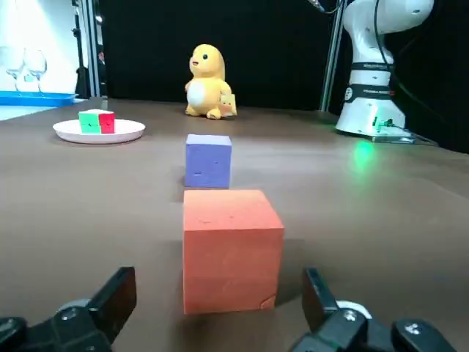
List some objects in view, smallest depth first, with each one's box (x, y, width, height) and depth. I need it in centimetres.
1. orange cube: [183, 190, 101, 124]; 16.9 cm
2. purple cube: [185, 134, 47, 54]; 37.5 cm
3. red and green cube: [78, 109, 37, 25]; 58.3 cm
4. white plate: [53, 120, 92, 24]; 60.5 cm
5. yellow plush toy: [185, 44, 47, 76]; 93.6 cm
6. yellow plush toy: [219, 94, 18, 23]; 96.1 cm
7. blue tray: [0, 91, 75, 16]; 103.3 cm
8. clear wine glass: [24, 48, 24, 44]; 115.1 cm

